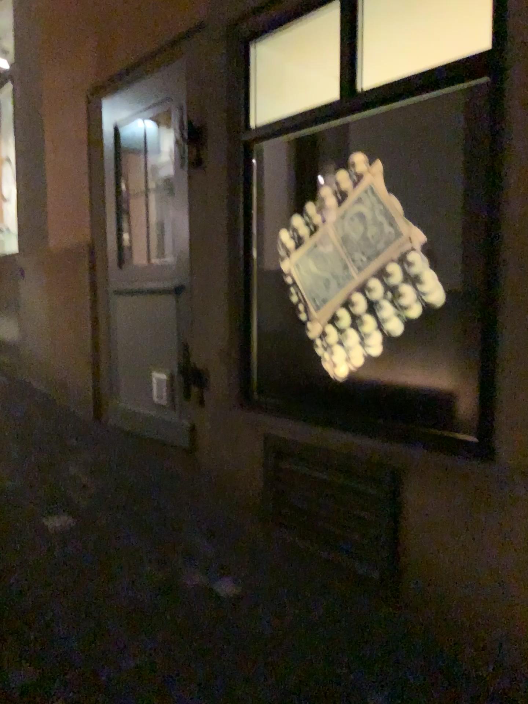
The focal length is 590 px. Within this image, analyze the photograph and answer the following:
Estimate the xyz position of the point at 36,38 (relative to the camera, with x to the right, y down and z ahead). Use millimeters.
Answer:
(-1607, -2164, 4148)

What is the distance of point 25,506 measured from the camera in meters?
2.66

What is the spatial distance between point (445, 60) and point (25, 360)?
148 inches

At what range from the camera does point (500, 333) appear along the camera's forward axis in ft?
5.64

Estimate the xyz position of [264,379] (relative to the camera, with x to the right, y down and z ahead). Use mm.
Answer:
(5, 159, 2637)

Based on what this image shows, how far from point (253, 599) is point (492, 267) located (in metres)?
1.40

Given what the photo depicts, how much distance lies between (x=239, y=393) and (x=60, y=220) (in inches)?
84.8

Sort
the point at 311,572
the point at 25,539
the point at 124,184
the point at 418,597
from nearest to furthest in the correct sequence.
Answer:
the point at 418,597 < the point at 311,572 < the point at 25,539 < the point at 124,184

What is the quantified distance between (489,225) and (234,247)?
3.93 feet

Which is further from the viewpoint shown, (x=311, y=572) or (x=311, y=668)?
(x=311, y=572)

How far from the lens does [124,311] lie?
3.44m

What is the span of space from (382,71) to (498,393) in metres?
1.70

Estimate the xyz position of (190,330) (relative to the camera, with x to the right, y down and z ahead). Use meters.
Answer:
(-0.37, -0.07, 2.93)

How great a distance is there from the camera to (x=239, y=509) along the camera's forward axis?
260 cm

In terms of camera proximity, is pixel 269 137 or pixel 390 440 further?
pixel 269 137

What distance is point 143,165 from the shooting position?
3252 millimetres

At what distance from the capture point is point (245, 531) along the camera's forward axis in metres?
2.52

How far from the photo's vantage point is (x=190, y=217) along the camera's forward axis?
2855 mm

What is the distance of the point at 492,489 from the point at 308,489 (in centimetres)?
76

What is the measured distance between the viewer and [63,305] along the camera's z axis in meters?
3.99

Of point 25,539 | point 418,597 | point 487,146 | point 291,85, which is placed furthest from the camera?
point 291,85

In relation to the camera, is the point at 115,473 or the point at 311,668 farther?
the point at 115,473

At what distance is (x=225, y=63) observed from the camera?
265 cm
